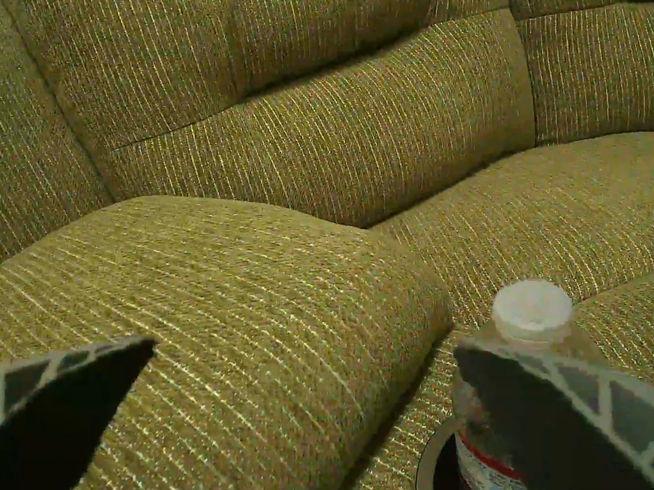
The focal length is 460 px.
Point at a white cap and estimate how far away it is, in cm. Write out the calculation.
Pixel: (531, 311)
Endpoints: (492, 307), (572, 313)
Size in pixels = sqrt((572 - 492)^2 + (313 - 307)^2) = 80 px
Physical size ≈ 2.6 cm
Depth = focal length * physical size / size in pixels = 460 * 2.6 / 80 = 14.9 cm
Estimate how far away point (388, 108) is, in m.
0.58
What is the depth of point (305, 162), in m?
0.55
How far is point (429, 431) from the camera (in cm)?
24.5
